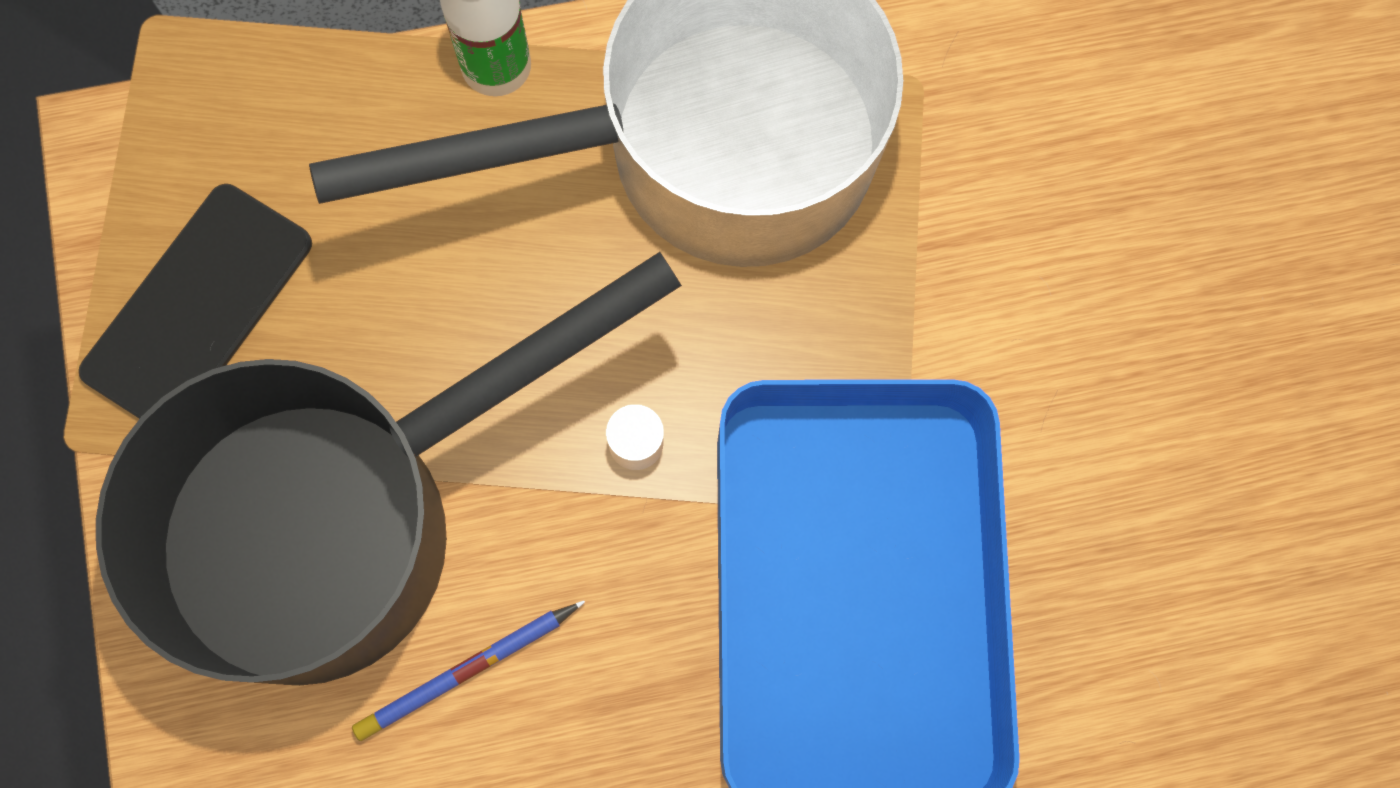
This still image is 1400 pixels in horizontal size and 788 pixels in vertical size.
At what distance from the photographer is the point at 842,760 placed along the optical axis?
81.7cm

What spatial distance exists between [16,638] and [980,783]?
1.125 m

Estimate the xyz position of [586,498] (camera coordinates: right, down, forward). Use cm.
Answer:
(-6.7, 6.2, 85.5)

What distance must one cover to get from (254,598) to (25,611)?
32.97 inches

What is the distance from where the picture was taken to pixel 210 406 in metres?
0.806

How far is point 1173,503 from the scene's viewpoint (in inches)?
33.87

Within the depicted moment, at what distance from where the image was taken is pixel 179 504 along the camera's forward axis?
844 millimetres

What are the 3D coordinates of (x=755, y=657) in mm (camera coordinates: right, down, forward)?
(32, 151, 830)

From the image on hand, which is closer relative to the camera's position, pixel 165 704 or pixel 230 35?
pixel 165 704

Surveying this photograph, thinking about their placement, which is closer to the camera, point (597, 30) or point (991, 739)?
point (991, 739)

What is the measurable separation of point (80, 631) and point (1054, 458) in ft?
3.629

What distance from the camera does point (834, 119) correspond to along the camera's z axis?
910mm

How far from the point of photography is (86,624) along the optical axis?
4.997 ft

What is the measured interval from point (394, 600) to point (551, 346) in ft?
0.506

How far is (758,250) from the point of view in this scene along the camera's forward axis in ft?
2.819

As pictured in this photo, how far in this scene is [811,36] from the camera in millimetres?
915
